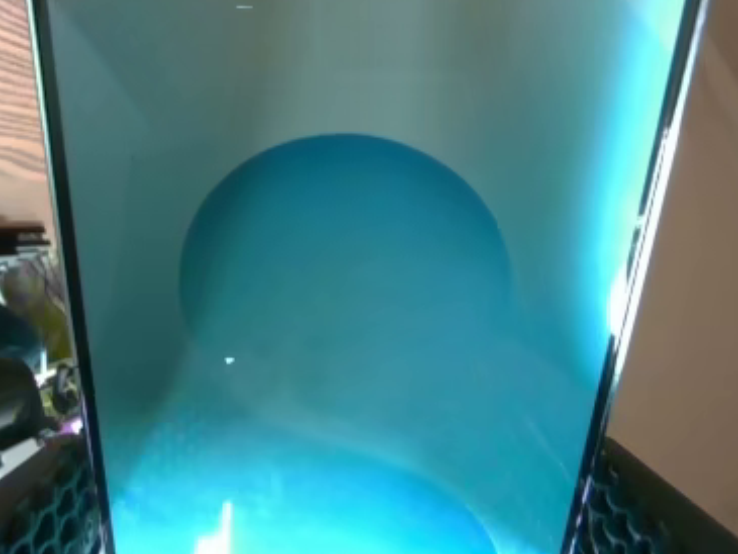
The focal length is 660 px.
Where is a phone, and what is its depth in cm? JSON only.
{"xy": [364, 61], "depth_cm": 7.0}
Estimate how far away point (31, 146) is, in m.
0.42
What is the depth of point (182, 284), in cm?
7.9
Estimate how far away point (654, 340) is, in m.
0.85
